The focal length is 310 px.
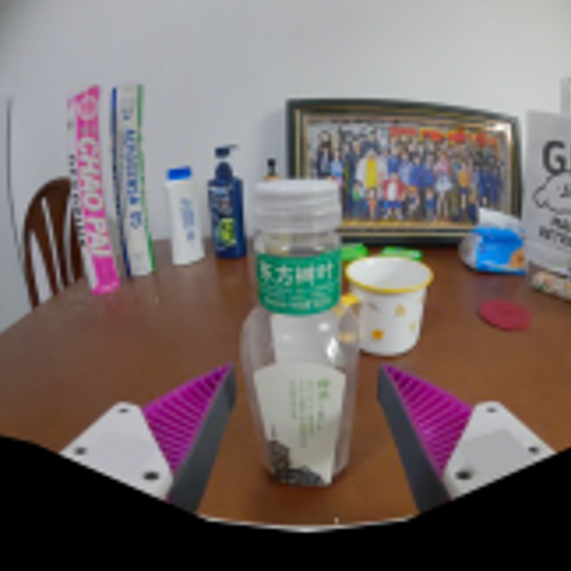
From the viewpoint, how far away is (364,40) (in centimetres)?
57.0

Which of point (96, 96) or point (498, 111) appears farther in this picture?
point (498, 111)

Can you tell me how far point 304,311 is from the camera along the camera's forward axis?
13.9 cm

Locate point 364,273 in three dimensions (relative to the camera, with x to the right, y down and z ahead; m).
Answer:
(0.096, -0.014, 0.365)

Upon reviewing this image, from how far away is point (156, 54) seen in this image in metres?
0.63

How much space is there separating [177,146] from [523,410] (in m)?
0.89

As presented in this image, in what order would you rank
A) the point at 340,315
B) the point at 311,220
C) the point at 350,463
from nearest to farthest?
1. the point at 311,220
2. the point at 340,315
3. the point at 350,463

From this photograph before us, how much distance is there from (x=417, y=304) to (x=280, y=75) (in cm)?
65.4

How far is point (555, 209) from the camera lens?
1.447ft

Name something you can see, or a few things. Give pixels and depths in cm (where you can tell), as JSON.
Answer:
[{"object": "chair", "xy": [47, 230], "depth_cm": 71.6}, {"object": "red lid", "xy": [505, 311], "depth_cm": 37.4}, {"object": "wooden table", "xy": [125, 354], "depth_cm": 34.7}, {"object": "pale yellow cup", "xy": [385, 301], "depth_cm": 29.7}, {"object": "clear plastic bottle", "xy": [297, 311]}]

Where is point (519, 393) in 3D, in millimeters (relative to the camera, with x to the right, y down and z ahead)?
(237, 121, 234)

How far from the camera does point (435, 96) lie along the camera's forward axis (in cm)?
60.4

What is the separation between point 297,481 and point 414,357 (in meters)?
0.21

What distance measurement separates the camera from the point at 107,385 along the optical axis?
28.9 cm

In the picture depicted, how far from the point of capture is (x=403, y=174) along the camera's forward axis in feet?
2.08

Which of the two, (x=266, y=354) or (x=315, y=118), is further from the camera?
(x=315, y=118)

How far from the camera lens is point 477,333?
344mm

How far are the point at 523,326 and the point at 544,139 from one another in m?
0.43
